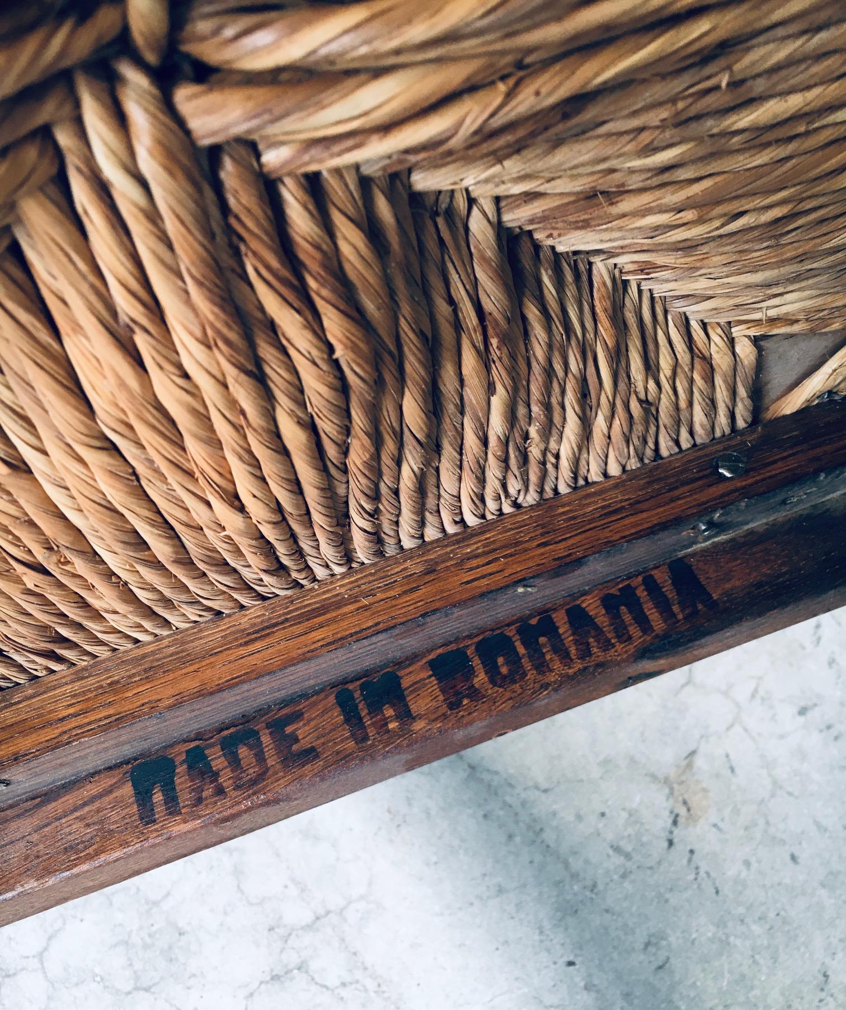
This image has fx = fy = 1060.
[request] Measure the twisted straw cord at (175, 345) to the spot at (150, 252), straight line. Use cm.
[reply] ~2.6 centimetres
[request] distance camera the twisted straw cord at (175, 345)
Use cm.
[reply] ~27.0 centimetres
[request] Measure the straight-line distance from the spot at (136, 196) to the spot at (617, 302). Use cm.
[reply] ~17.1 centimetres
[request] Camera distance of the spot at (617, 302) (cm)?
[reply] ~35.5 centimetres
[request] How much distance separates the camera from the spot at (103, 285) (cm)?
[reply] ~25.8 centimetres
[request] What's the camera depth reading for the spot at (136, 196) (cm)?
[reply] ~24.6 centimetres
